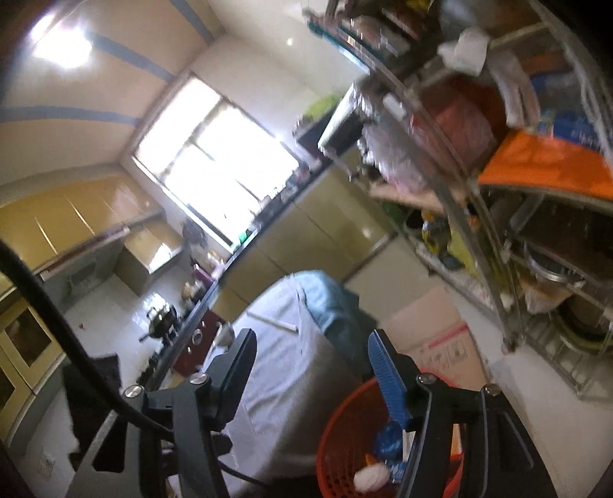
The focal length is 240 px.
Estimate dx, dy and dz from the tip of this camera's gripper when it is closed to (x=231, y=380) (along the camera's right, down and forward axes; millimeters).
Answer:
(-32, 7, -47)

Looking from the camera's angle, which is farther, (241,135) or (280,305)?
(241,135)

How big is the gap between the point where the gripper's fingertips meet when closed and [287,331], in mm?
461

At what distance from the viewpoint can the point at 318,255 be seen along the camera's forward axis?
174.2cm

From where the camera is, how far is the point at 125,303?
1463 mm

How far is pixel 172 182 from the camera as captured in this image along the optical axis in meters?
2.04

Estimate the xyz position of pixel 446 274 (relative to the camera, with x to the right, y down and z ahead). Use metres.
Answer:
(0.533, 0.015, 0.817)

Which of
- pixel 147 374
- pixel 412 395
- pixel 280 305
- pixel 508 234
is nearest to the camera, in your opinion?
pixel 412 395

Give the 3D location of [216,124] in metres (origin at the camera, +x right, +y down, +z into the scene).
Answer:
(-0.916, -1.418, 1.844)

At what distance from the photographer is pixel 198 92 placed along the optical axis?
65.10 inches

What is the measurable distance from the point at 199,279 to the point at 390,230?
5.201 ft

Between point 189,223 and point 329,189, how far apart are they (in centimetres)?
149.0

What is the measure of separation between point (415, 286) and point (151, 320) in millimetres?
1718

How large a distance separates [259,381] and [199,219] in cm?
213.8

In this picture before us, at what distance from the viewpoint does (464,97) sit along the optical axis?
0.33 m

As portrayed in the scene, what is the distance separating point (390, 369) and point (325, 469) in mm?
314

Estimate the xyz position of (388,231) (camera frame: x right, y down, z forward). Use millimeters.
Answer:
(588, -294, 1696)

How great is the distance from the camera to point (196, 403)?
0.06 meters

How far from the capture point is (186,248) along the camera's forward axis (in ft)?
7.30

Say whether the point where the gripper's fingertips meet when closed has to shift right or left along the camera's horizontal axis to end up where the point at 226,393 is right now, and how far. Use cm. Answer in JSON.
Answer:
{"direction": "left", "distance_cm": 3.3}

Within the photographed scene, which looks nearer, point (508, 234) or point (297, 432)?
point (297, 432)

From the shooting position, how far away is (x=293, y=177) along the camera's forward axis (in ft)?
5.92

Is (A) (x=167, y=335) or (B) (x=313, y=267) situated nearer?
(A) (x=167, y=335)

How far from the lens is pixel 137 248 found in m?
1.55

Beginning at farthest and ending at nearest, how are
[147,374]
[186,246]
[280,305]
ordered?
[186,246]
[147,374]
[280,305]

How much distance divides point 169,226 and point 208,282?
2.925 ft

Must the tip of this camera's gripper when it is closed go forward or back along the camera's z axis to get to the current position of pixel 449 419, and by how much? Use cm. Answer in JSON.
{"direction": "back", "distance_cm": 7.5}
